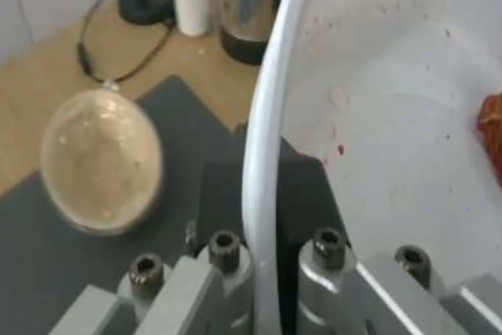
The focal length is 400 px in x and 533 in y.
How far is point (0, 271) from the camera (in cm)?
52.7
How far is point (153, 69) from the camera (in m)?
0.760
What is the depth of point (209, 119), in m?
0.674
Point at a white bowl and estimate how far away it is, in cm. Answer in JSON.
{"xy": [100, 149], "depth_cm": 60.7}
